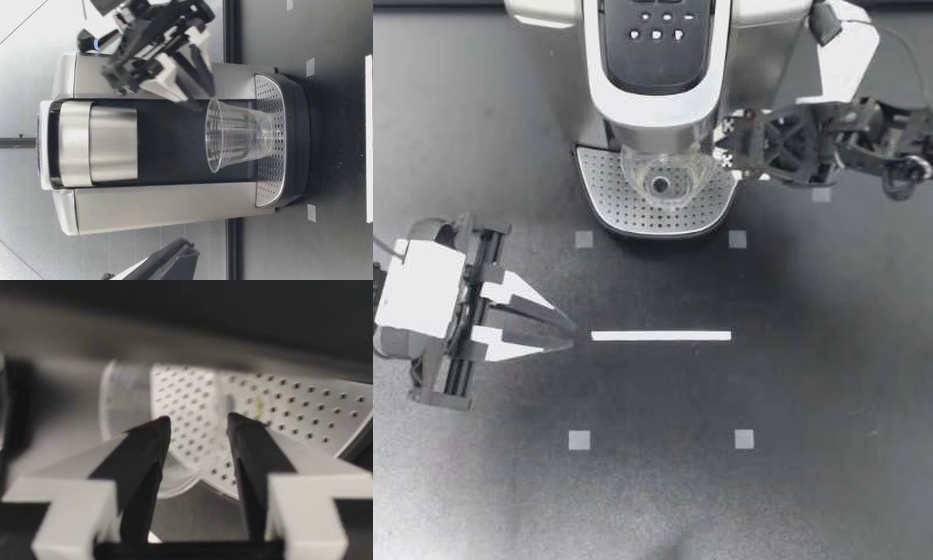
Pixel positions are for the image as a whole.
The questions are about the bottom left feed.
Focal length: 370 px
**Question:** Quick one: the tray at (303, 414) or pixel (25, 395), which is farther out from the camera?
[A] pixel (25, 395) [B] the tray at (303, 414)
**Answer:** [A]

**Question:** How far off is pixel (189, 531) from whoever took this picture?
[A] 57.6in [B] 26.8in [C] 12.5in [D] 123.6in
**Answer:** [C]

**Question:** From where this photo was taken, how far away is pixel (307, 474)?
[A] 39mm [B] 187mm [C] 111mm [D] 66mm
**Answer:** [D]

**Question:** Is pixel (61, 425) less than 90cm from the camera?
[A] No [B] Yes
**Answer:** [B]

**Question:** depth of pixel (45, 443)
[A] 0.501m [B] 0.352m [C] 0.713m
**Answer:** [A]

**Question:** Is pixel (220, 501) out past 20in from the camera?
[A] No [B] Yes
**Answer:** [A]

